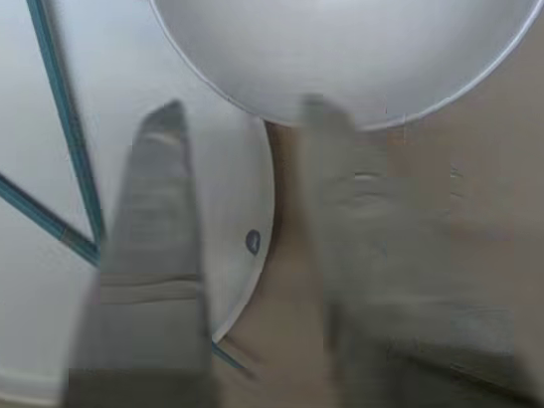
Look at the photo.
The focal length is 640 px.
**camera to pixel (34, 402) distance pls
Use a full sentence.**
Pixel (34, 402) sits 0.350 m from the camera.

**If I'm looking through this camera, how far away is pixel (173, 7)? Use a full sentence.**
Seen from the camera, pixel (173, 7) lies at a depth of 0.200 m.

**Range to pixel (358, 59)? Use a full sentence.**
Seen from the camera, pixel (358, 59) lies at a depth of 0.230 m.

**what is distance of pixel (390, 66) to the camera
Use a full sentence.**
The distance between the lens and pixel (390, 66) is 0.224 m.

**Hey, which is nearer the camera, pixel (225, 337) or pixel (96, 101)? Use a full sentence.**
In the depth comparison of pixel (225, 337) and pixel (96, 101), the closer one is pixel (96, 101).

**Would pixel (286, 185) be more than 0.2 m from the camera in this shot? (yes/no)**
yes

